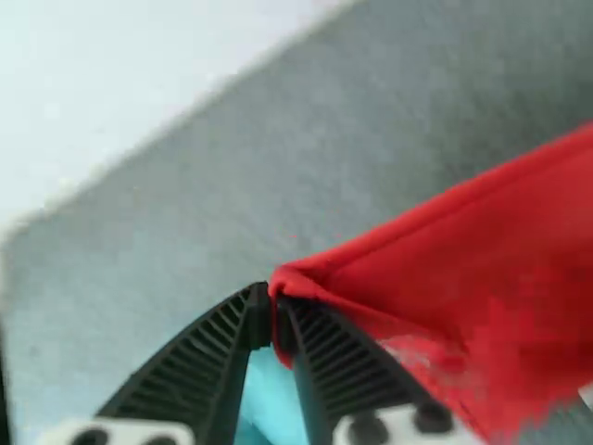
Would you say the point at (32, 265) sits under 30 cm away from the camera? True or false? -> false
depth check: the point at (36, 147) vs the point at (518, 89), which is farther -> the point at (36, 147)
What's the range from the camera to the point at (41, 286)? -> ~49.6 cm
